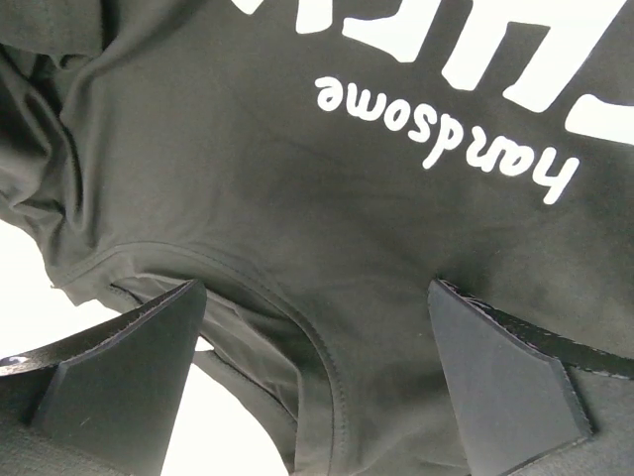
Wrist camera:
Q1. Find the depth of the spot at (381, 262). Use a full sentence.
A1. From where the picture was taken, the spot at (381, 262) is about 15.4 cm away.

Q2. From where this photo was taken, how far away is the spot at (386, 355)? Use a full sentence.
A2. From the lens, the spot at (386, 355) is about 16.3 cm away.

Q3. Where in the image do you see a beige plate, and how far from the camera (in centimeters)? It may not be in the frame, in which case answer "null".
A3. null

